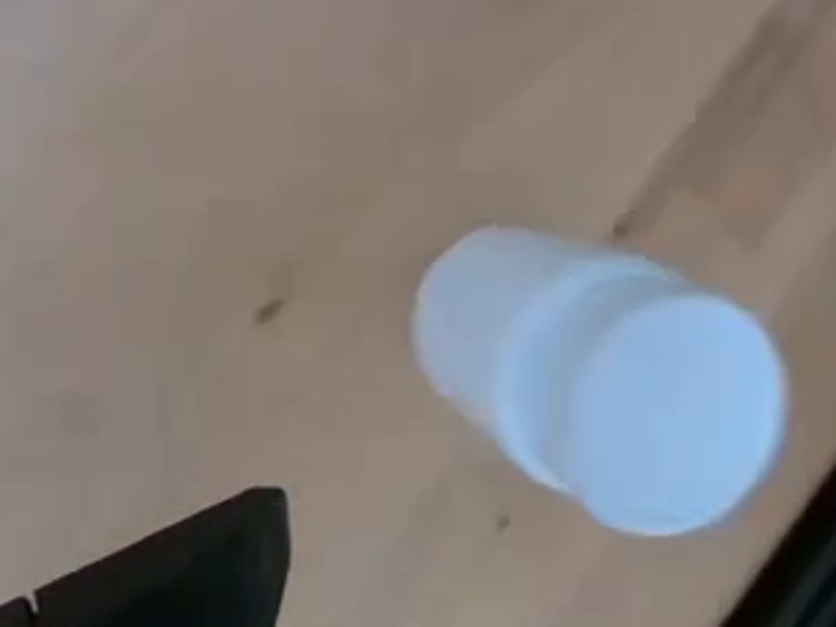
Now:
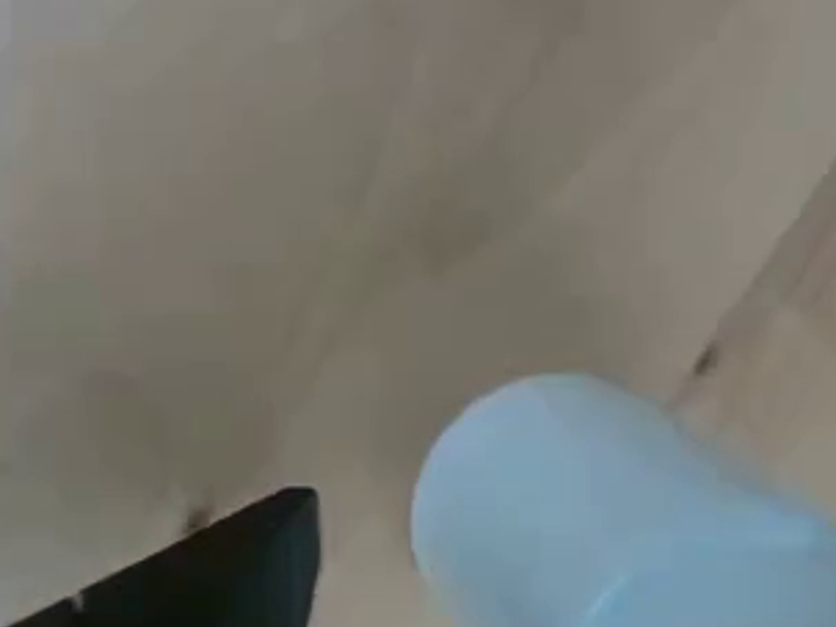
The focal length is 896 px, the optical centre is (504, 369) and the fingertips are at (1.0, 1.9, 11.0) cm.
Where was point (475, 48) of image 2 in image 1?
[467, 3]
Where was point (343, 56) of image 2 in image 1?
[376, 4]
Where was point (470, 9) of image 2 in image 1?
out of view
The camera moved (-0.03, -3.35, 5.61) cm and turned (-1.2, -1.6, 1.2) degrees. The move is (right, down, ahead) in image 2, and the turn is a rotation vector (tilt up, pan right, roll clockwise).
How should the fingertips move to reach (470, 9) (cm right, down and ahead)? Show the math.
Same point in image 1: out of view, so can't triangulate
Depth: about 10.9 cm
Right of the camera = (x - centre x) * depth / focal length = (470 - 504) * 10.9 / 896 = -0.4 cm
Down from the camera = (y - centre y) * depth / focal length = (9 - 369) * 10.9 / 896 = -4.4 cm
Offset = (right, down, depth) - fingertips = (-0.4, -4.4, 10.9) - (1.0, 1.9, 11.0) = (-1.4, -6.3, -0.1) cm
Between the fingers? no
